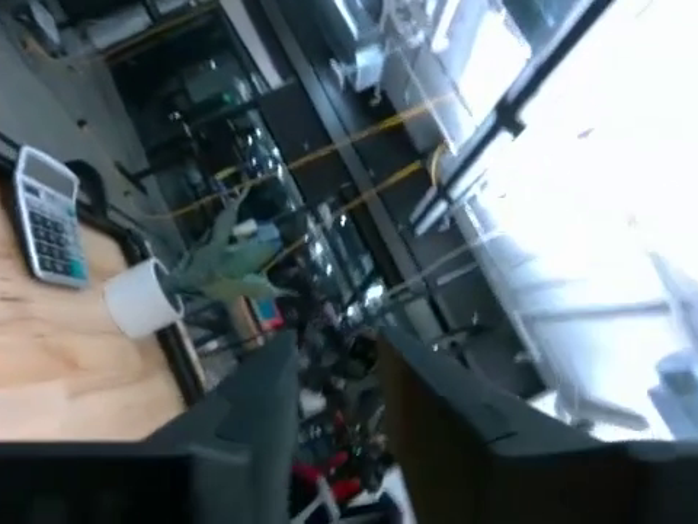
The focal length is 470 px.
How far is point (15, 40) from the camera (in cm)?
362.1
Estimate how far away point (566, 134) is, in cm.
308.0
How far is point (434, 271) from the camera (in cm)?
471.1
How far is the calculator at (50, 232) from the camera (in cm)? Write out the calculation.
Physical size: about 15.3 cm
Endpoints: (42, 151), (56, 283)
Apparent size = sqrt((56 - 42)^2 + (283 - 151)^2) = 133 px
Depth = focal length * physical size / apparent size = 470 * 15.3 / 133 = 54.1 cm
